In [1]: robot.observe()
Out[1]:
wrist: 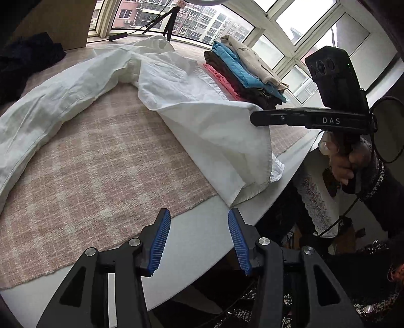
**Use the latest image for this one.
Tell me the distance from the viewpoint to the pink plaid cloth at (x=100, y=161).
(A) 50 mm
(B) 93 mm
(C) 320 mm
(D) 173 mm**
(D) 173 mm

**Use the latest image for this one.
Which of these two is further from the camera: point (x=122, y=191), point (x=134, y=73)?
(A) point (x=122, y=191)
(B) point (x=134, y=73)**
(B) point (x=134, y=73)

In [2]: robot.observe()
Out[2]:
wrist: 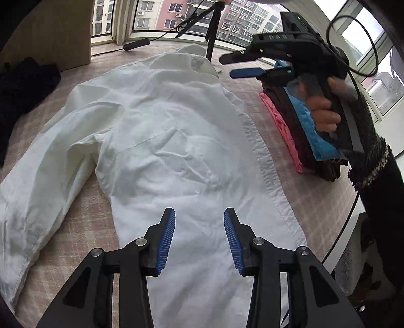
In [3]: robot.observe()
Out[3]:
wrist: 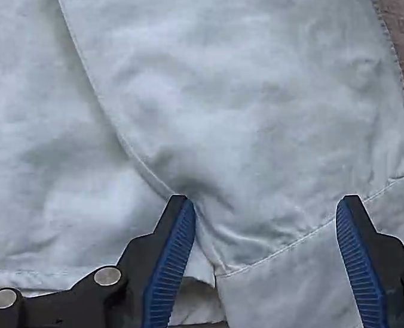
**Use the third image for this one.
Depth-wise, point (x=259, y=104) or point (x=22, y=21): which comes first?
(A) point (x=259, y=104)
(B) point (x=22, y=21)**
(B) point (x=22, y=21)

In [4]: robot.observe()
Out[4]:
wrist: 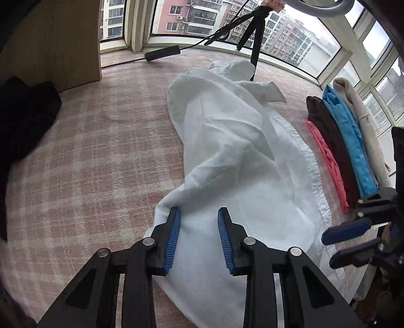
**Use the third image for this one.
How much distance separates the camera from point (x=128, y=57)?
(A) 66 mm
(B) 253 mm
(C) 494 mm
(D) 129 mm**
(D) 129 mm

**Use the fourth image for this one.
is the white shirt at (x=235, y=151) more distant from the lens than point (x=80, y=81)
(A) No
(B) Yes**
(A) No

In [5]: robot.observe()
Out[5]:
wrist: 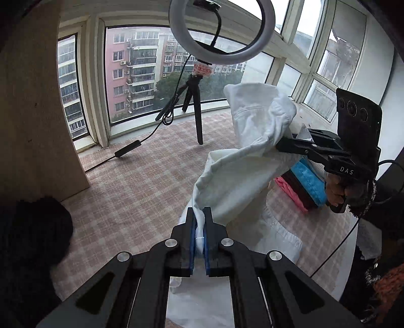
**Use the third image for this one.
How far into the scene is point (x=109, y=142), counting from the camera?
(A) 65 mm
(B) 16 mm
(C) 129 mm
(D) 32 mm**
(C) 129 mm

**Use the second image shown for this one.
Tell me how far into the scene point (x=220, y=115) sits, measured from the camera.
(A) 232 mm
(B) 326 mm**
(A) 232 mm

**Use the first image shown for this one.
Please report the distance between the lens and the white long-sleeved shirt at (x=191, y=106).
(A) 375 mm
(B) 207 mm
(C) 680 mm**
(B) 207 mm

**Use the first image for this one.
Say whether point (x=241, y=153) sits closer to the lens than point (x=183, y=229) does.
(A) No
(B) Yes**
(A) No

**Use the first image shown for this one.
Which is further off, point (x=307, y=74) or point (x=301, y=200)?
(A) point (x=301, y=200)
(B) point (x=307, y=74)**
(B) point (x=307, y=74)

